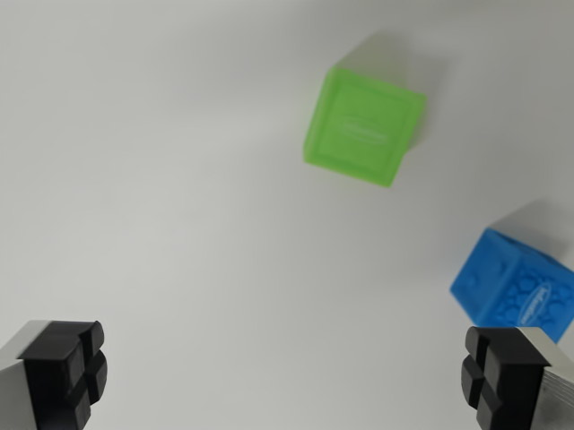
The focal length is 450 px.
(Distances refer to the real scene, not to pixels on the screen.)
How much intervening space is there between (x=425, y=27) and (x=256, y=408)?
0.304 m

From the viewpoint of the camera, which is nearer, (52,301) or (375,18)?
(375,18)

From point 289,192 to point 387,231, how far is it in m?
0.075

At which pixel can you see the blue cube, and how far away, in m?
(516,285), 0.281 m

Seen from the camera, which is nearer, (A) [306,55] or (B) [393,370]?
(A) [306,55]

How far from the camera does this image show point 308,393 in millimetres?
358

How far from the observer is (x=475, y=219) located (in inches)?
12.59

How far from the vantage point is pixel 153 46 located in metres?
0.296

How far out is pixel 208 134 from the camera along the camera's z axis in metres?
0.310

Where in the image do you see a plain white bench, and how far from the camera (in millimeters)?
(161,206), 324 millimeters

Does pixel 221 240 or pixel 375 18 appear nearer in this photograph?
pixel 375 18

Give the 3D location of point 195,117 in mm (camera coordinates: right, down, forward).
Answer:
(-67, -67, 307)

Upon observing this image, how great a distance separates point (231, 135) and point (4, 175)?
0.534ft

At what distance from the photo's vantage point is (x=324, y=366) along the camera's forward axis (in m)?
0.352

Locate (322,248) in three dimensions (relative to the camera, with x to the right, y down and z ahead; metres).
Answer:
(0.021, 0.023, 0.328)

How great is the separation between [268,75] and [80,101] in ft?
0.419

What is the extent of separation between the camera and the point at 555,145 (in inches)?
12.04

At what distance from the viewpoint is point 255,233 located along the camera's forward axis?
0.327m

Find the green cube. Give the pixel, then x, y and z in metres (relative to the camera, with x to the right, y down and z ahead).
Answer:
(363, 129), at (0.040, -0.050, 0.258)

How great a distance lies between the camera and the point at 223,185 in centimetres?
31.9
